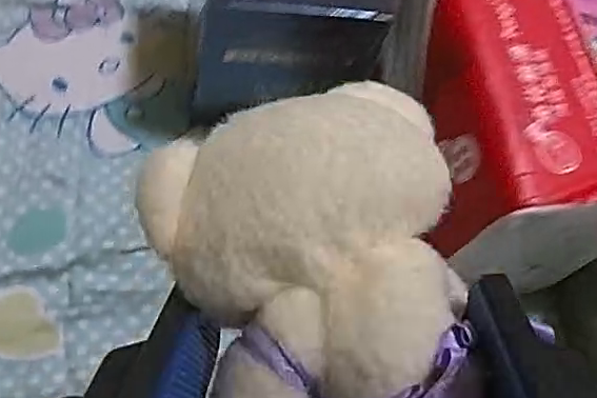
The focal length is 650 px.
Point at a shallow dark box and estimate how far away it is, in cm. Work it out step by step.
Pixel: (297, 18)
Opposite edges: (199, 12), (390, 20)
Size in the image = √((390 − 199)² + (20 − 12)²) = 191 px
Actual size ≈ 7.5 cm
Depth = focal length × actual size ÷ size in the image = 650 × 7.5 ÷ 191 = 25.5 cm
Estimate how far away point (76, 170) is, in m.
0.24
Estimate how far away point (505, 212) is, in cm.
20.2
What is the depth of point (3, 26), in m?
0.26
